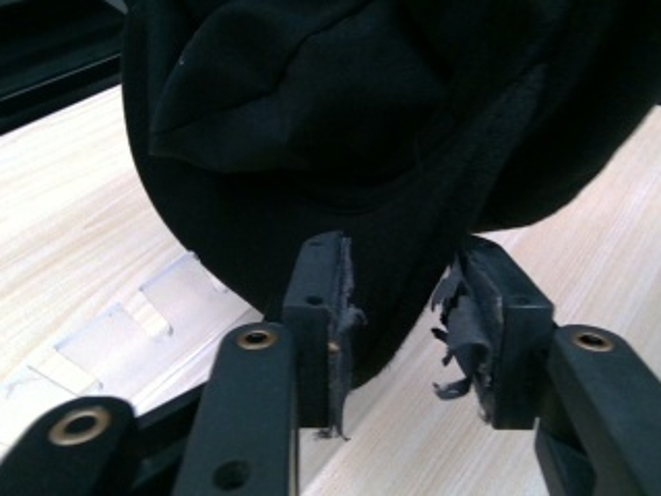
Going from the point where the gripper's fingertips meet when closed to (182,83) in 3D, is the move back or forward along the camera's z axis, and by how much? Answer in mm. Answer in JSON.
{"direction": "forward", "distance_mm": 42}

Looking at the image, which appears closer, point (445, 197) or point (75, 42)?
point (445, 197)

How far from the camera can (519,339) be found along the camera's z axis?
0.074 metres

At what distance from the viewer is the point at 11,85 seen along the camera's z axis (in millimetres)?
880

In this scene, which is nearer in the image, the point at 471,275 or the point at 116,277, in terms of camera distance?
the point at 471,275

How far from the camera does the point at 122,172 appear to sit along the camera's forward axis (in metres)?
0.378

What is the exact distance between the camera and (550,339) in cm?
7.3

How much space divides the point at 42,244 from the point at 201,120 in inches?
9.16

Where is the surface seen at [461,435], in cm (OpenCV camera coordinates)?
(6.6, 9.3, 21.9)

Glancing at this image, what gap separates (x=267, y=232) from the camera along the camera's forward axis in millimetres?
187

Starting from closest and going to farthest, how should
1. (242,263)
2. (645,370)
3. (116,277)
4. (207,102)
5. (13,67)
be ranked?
(645,370) → (207,102) → (242,263) → (116,277) → (13,67)

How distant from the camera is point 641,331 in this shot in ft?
0.816

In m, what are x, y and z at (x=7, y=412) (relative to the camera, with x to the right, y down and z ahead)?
(-0.158, 0.080, 0.229)

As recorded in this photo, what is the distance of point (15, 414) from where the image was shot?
228mm

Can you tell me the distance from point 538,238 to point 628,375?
264 mm

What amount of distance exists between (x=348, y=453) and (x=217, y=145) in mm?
155

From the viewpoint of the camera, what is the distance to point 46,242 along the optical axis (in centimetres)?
32.9

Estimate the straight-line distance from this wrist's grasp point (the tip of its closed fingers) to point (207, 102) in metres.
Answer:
0.093

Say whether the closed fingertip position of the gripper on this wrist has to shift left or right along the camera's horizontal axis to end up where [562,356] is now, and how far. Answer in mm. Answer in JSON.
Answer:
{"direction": "right", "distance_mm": 17}

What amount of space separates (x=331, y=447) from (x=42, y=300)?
0.207 meters

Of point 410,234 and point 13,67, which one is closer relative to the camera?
point 410,234

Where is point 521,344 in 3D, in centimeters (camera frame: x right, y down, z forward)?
(3.2, 1.6, 7.4)

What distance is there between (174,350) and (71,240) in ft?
0.466

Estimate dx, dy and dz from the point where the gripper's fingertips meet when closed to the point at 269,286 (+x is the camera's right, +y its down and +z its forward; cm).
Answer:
(-4.3, 0.8, 7.7)

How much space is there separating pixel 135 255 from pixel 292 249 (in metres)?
0.178

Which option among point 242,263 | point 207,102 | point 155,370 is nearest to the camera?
point 207,102

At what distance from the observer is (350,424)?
227 millimetres
